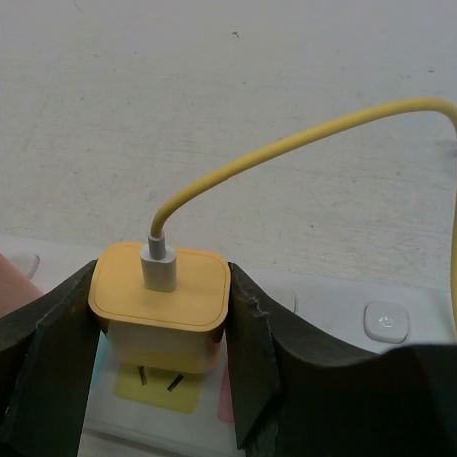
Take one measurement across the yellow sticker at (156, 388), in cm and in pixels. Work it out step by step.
Real size ≈ 3.9 cm
Endpoints: (116, 383), (198, 395)
Apparent size = sqrt((198 - 116)^2 + (395 - 383)^2) = 83 px
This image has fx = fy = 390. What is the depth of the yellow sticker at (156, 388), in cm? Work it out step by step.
Distance from the camera = focal length * real size / apparent size = 390 * 3.9 / 83 = 18.3 cm
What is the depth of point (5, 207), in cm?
26.3
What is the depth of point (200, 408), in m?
0.171
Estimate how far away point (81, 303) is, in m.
0.113
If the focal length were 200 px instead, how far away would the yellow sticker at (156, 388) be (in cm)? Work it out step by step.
Distance from the camera = focal length * real size / apparent size = 200 * 3.9 / 83 = 9.4 cm
